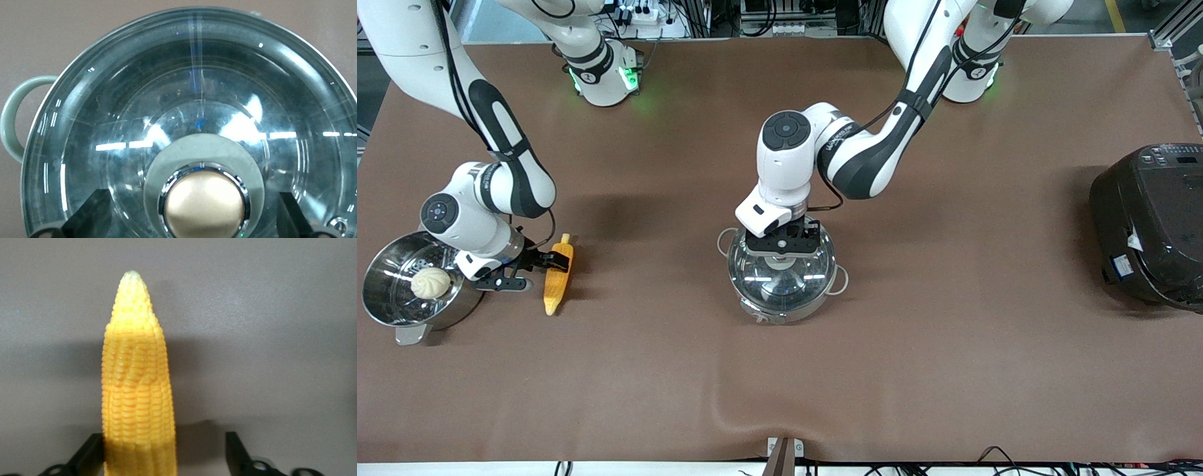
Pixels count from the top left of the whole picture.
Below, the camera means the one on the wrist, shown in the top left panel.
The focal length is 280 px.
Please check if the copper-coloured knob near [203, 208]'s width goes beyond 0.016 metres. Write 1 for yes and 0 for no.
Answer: 1
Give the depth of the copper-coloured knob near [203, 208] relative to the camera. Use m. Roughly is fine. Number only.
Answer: 0.13
